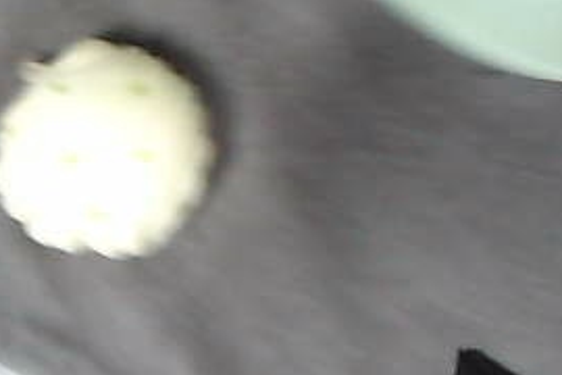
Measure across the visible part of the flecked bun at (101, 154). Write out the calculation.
Actual span ≈ 5.5 cm
Opposite edges: (75, 252), (131, 47)
Span in pixels = √((131 - 75)² + (252 - 47)²) = 213 px
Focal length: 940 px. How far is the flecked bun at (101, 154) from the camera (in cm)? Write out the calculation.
Distance = focal length · actual span / span in pixels = 940 · 5.5 / 213 = 24.3 cm
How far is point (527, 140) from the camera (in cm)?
25.2
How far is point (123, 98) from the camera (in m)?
0.234
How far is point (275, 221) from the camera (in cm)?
26.1
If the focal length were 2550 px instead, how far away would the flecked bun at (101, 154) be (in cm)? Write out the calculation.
Distance = focal length · actual span / span in pixels = 2550 · 5.5 / 213 = 65.8 cm
